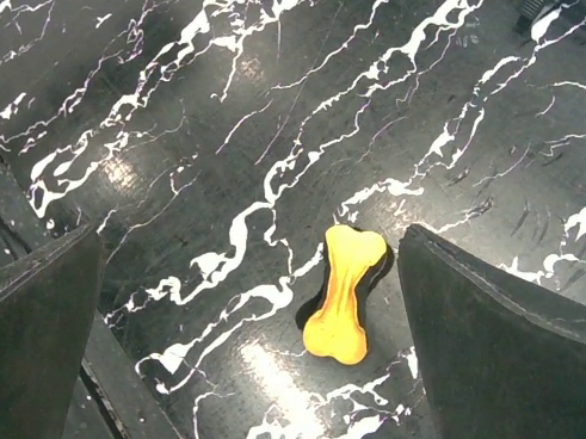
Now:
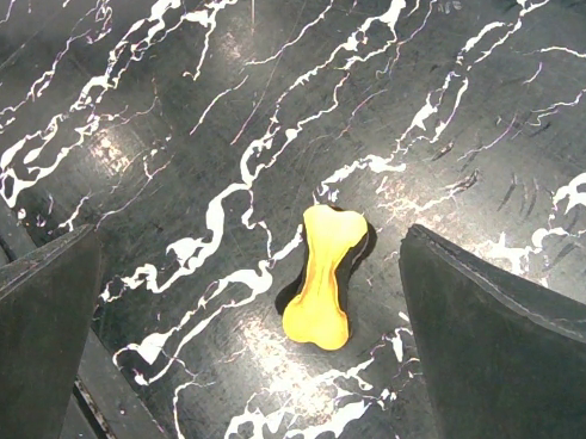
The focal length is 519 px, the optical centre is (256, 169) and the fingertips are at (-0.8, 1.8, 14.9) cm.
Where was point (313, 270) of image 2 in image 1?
[333, 287]
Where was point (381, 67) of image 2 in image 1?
[401, 95]
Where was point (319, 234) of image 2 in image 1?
[339, 252]
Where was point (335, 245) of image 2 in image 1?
[355, 263]
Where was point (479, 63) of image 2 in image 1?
[495, 95]
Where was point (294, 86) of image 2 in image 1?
[317, 111]
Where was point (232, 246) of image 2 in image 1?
[254, 262]
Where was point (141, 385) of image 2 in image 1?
[162, 394]
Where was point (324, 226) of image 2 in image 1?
[344, 245]
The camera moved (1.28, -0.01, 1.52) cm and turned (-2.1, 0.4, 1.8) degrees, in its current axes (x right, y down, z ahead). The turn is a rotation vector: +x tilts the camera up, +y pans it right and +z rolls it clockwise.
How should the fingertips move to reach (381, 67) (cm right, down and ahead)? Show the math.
Same point in image 1: (401, 95)
Lens distortion: small
With the camera's turn undone = (401, 95) rotated by (2.1, -0.4, -1.8) degrees = (395, 71)
Parallax in x = 395 - 381 = 14 px
Pixels from centre = 395 - 256 = 139 px
Depth = (focal length * move right - pixels from centre * move ahead) / parallax = (519 * 1.28 - 139 * 1.52) / 14 = (664.32 - 211.28) / 14 = 453.04 / 14 = 32.4 cm
Right of the camera = (x - centre x) * depth / focal length = (381 - 256) * 32.4 / 519 = 7.8 cm
Down from the camera = (y - centre y) * depth / focal length = (67 - 169) * 32.4 / 519 = -6.4 cm
From the fingertips = (right, down, depth) - fingertips = (7.8, -6.4, 32.4) - (-0.8, 1.8, 14.9) = (8.6, -8.2, 17.5) cm
Between the fingers? no
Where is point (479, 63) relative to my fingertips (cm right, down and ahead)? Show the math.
Same point in image 1: (495, 95)
Lens distortion: small
With the camera's turn undone = (495, 95) rotated by (2.1, -0.4, -1.8) degrees = (489, 68)
Parallax in x = 489 - 479 = 10 px
Pixels from centre = 489 - 256 = 233 px
Depth = (focal length * move right - pixels from centre * move ahead) / parallax = (519 * 1.28 - 233 * 1.52) / 10 = (664.32 - 354.16) / 10 = 310.16 / 10 = 31.0 cm
Right of the camera = (x - centre x) * depth / focal length = (479 - 256) * 31.0 / 519 = 13.3 cm
Down from the camera = (y - centre y) * depth / focal length = (63 - 169) * 31.0 / 519 = -6.3 cm
From the fingertips = (right, down, depth) - fingertips = (13.3, -6.3, 31.0) - (-0.8, 1.8, 14.9) = (14.1, -8.1, 16.1) cm
Between the fingers? no
